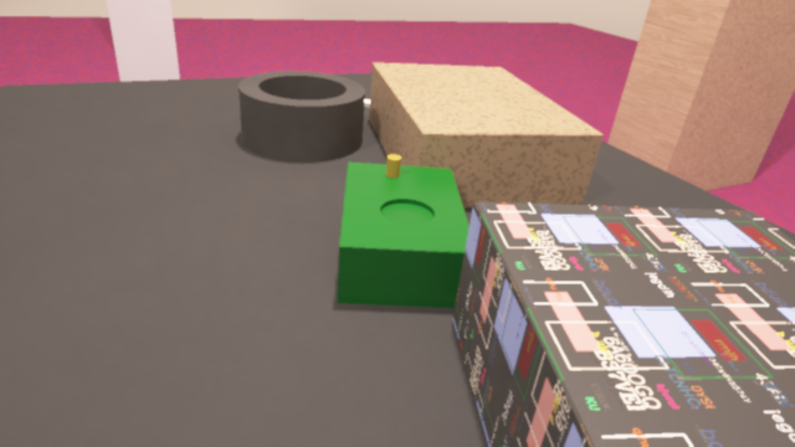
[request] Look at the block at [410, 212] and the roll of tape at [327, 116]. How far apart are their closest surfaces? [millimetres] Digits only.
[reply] 85
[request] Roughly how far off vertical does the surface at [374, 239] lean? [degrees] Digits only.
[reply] 90
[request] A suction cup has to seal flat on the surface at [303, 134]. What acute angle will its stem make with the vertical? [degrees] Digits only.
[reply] 90
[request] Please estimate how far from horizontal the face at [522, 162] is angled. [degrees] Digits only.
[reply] 90
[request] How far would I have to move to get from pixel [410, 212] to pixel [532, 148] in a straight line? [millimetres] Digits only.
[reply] 123
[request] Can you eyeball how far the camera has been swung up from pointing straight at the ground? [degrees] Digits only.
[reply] 60
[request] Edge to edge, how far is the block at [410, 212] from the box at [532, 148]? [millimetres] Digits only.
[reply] 5
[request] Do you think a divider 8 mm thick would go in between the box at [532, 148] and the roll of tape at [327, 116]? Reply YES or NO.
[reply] YES
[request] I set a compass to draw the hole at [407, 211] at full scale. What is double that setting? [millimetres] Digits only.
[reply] 32
